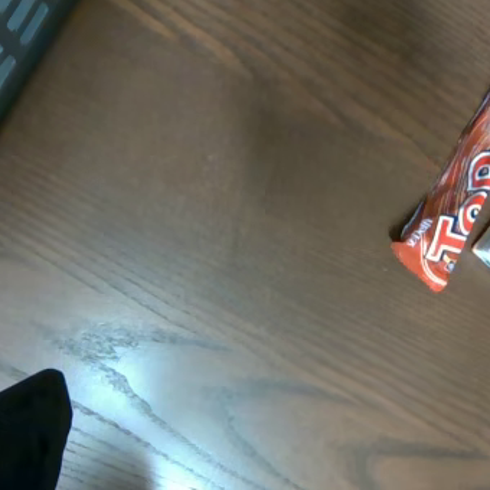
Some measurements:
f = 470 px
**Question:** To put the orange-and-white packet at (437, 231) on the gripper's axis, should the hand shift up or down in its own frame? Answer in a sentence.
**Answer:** In the end effector's frame, the vertical direction toward the orange-and-white packet at (437, 231) is down.

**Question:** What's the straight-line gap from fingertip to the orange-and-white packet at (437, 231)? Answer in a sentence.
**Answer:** Measured from the fingertips, the orange-and-white packet is 258 mm away.

